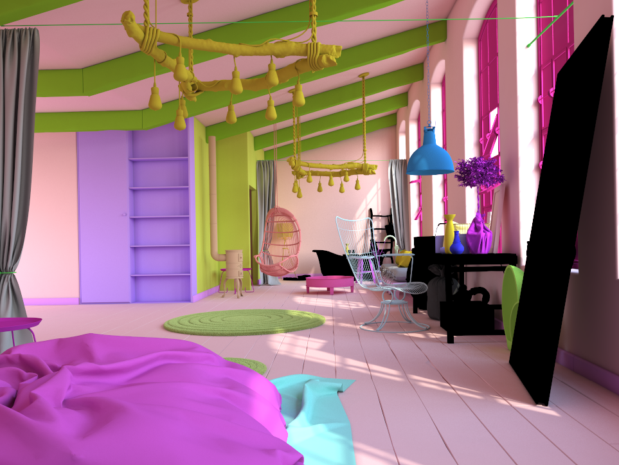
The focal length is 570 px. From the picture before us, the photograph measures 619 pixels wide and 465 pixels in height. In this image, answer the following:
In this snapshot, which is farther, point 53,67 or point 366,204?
point 366,204

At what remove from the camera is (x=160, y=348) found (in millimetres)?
3051

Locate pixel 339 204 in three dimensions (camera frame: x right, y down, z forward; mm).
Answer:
(753, -720, 14533)

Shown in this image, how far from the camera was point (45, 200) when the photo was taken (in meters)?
9.25

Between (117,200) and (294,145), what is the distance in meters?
3.03

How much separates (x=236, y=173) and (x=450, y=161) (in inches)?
236

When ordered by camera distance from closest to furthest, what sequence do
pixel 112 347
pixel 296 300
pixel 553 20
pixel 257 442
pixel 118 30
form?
pixel 257 442 → pixel 112 347 → pixel 553 20 → pixel 118 30 → pixel 296 300

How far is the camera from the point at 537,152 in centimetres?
527

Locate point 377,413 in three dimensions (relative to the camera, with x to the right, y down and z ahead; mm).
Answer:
(379, 1010, 3163)

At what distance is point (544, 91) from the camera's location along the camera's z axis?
5.18 m

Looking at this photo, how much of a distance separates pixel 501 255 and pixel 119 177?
6321 millimetres

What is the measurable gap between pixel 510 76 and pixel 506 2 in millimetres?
754

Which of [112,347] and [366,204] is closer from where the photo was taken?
[112,347]

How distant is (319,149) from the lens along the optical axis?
47.8 ft

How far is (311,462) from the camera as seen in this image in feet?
8.15

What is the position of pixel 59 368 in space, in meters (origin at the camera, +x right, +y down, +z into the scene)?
(-1.23, 0.67, 2.80)

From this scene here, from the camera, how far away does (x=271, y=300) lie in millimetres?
9257

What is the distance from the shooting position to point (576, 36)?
4012 millimetres

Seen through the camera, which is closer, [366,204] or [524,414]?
[524,414]

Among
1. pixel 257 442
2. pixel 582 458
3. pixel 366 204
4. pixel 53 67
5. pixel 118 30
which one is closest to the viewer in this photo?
pixel 257 442

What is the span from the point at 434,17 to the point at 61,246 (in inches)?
265

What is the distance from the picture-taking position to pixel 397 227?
41.1 feet

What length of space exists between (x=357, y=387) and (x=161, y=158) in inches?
255
